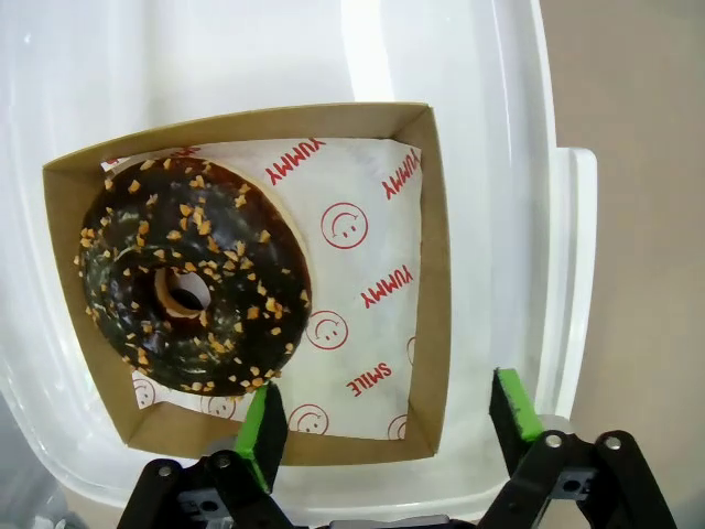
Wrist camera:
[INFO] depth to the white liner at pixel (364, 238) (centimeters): 15
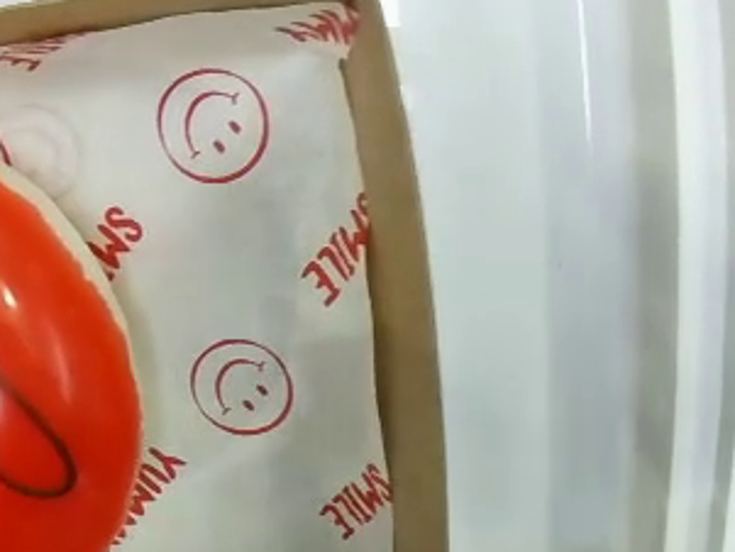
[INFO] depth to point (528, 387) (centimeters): 15
